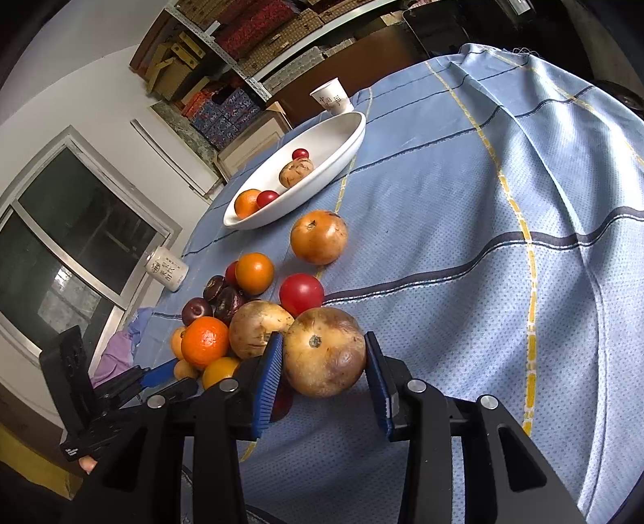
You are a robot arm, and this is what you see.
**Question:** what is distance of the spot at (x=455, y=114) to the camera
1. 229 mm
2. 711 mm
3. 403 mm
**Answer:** 1. 229 mm

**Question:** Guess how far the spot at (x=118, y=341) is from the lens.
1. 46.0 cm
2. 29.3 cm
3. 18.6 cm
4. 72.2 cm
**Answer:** 4. 72.2 cm

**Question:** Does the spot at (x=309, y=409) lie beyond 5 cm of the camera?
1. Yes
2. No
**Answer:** 1. Yes

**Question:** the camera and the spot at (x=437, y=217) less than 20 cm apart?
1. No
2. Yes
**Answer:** 2. Yes

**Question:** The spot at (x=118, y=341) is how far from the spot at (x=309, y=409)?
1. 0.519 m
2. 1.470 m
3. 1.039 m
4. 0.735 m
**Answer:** 3. 1.039 m

